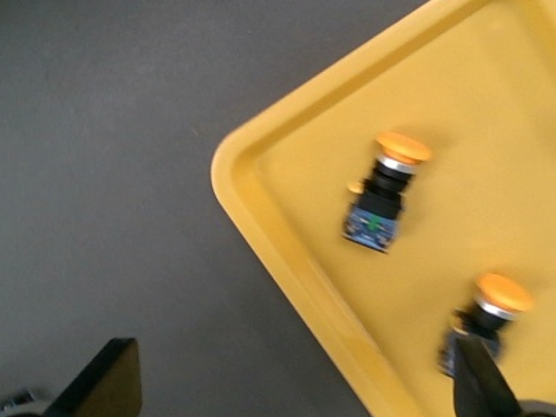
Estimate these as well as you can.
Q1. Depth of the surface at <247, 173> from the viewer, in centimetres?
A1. approximately 39.5 cm

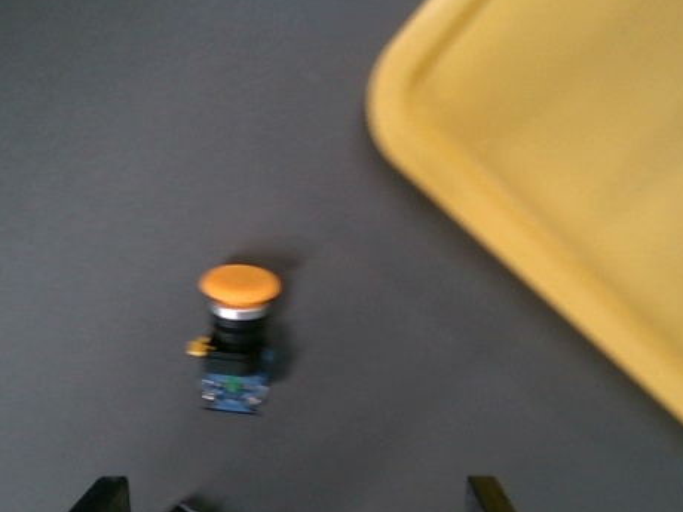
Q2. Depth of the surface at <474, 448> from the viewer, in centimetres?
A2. approximately 35.7 cm

